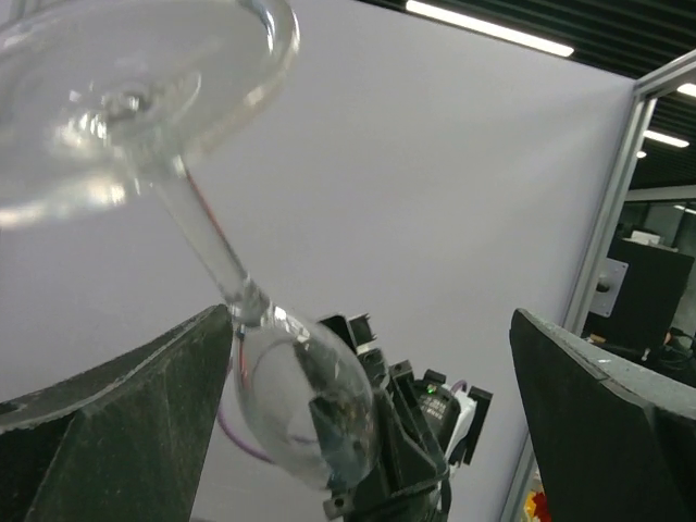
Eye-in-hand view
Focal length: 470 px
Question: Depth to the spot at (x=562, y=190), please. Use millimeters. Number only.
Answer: 782

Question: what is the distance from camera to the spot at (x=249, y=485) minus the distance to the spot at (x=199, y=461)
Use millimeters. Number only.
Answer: 743

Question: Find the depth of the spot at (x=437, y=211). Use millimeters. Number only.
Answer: 798

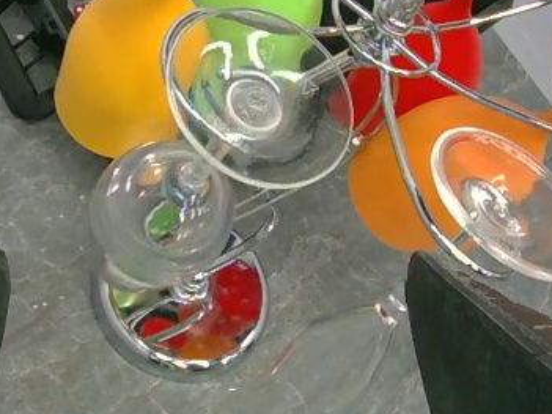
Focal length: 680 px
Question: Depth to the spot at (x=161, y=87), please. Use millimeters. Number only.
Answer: 341

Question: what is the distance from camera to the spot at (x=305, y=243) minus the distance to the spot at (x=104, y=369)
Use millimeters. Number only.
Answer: 134

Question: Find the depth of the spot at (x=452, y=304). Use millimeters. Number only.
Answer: 124

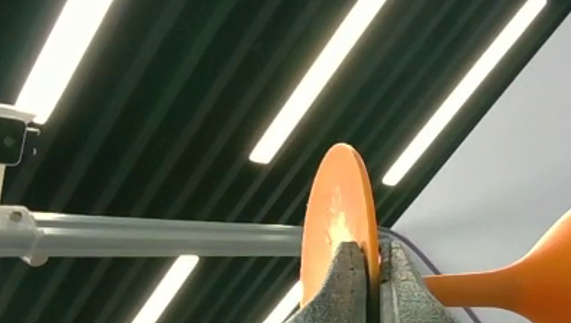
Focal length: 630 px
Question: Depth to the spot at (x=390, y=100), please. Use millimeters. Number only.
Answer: 2598

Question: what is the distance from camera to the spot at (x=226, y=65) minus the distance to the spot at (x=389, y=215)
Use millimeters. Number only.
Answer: -1076

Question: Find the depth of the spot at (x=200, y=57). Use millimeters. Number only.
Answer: 2032

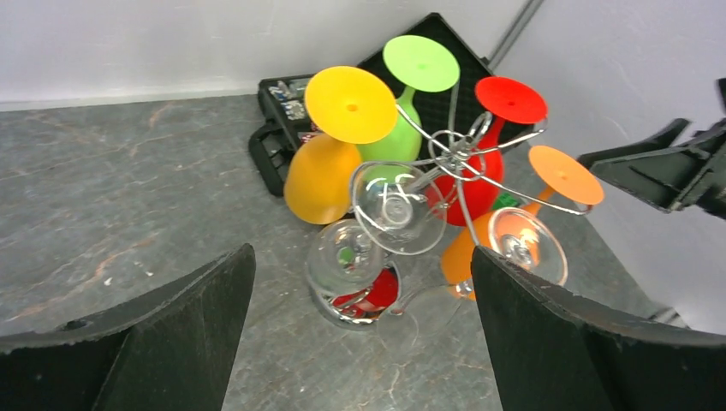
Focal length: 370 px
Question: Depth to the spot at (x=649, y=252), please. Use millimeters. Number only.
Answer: 787

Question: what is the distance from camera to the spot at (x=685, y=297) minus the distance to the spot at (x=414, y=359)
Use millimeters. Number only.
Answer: 200

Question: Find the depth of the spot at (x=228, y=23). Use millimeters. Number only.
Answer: 625

